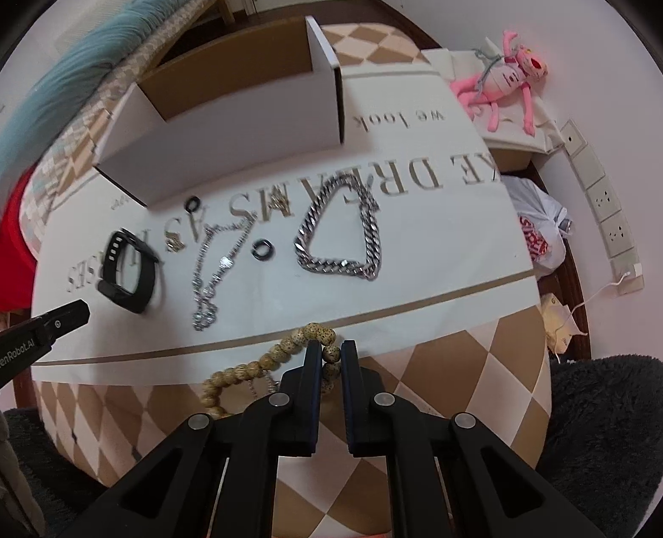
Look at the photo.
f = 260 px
Operator: which one is more distant the spot at (355, 488) or the spot at (220, 163)
Return JSON.
Robot: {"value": "spot at (220, 163)"}
Operator: Need the closer of the spot at (457, 270) and the spot at (346, 179) to the camera. Return JSON.
Robot: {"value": "spot at (457, 270)"}
Operator: Depth of the spot at (250, 273) from the viewer in metres? Return JSON.
Robot: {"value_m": 0.160}
